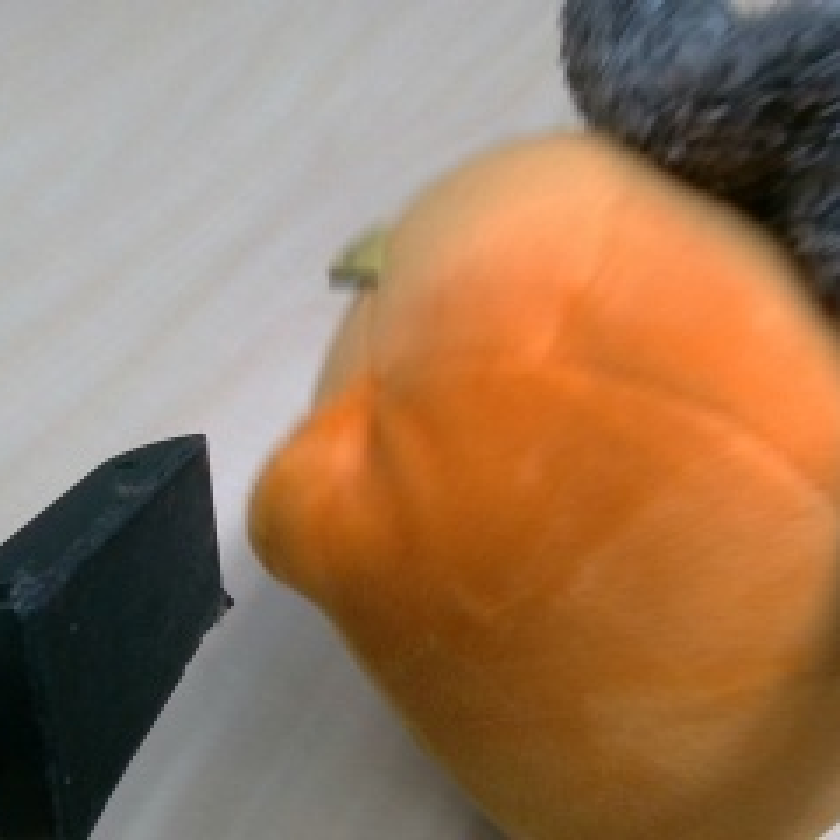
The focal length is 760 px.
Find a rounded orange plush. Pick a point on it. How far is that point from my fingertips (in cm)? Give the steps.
Where the fingertips would meet: at (541, 463), depth ≈ 11.2 cm
Rounded orange plush: at (568, 484), depth ≈ 9.7 cm
Forward = object depth − fingertip depth = 9.7 − 11.2 = -1.5 cm
Right of the fingertips ≈ 0.2 cm
Down from the fingertips ≈ 0.2 cm
Total distance = √(forward² + right² + down²) = √((-1.5)² + 0.2² + 0.2²) = 1.5 cm
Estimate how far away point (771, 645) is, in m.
0.096
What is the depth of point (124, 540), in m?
0.073
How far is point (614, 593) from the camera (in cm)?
9.9
